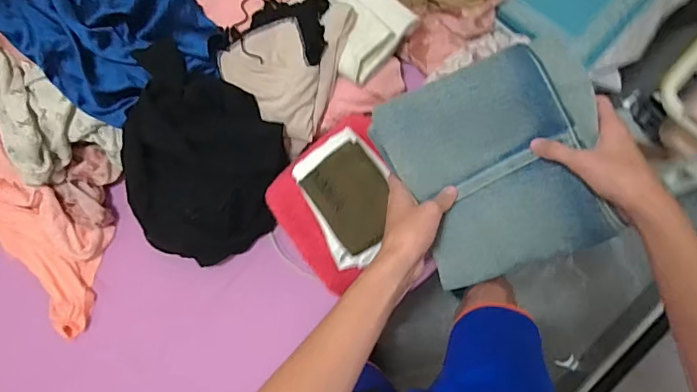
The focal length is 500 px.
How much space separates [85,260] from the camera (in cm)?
90.6

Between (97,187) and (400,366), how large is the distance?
2.744ft

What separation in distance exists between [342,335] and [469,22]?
61.5 cm

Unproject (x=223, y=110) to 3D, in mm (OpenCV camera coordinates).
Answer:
(-205, -141, 813)

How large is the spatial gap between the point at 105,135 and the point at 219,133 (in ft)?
0.670

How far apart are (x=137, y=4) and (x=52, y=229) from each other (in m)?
0.425

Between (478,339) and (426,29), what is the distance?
0.525m

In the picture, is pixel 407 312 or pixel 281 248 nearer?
pixel 281 248

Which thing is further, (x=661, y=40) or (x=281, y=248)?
(x=661, y=40)

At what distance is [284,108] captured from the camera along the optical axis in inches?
32.02

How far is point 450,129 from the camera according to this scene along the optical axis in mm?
506

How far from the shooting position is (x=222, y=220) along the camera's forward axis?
0.863 m

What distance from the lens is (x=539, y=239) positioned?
50.5 cm

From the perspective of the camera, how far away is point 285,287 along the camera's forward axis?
0.926 metres

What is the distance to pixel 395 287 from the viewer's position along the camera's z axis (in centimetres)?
44.2

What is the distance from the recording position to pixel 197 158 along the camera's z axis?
0.818 metres

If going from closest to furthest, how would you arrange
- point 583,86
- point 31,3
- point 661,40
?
1. point 583,86
2. point 31,3
3. point 661,40

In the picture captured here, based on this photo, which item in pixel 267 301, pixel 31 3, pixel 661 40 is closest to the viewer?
pixel 31 3

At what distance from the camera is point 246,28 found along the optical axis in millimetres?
824

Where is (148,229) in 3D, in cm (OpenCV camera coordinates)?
(-35.1, 5.9, 87.1)

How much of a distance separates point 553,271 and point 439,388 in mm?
791

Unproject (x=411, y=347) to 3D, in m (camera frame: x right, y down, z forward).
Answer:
(0.164, 0.390, 1.281)

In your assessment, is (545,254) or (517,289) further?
(517,289)
